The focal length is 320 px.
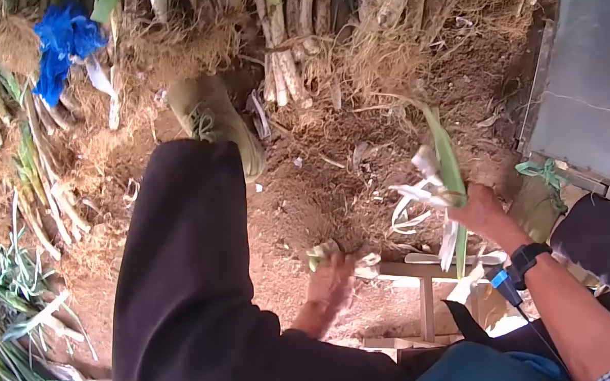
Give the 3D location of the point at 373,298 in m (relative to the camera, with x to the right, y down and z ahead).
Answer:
(0.144, 0.237, 0.650)

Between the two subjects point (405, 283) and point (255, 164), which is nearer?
point (255, 164)

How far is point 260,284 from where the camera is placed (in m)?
0.65

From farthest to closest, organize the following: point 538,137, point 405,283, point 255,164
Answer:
point 405,283
point 255,164
point 538,137

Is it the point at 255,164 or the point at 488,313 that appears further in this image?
the point at 488,313

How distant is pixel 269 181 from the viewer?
22.59 inches

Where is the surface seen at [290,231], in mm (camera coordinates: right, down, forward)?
(-29, 77, 605)

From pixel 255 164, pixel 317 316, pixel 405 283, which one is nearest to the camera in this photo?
pixel 317 316

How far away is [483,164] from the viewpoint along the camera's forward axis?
0.54 meters

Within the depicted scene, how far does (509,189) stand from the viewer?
1.862 feet

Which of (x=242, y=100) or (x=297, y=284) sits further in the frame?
(x=297, y=284)

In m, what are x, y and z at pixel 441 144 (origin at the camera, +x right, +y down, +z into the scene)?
(0.217, -0.078, 0.472)

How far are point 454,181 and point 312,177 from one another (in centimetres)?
24.6

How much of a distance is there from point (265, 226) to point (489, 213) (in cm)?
39.9

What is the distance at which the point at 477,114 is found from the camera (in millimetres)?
519

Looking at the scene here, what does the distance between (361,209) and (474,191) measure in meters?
0.21

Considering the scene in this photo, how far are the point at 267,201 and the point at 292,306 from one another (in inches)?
9.47

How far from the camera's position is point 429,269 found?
0.60m

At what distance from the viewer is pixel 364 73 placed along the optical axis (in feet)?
1.38

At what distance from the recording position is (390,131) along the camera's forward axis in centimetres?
52.9

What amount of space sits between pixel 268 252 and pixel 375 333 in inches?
12.88

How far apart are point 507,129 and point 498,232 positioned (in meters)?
0.26

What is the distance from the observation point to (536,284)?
0.998 feet
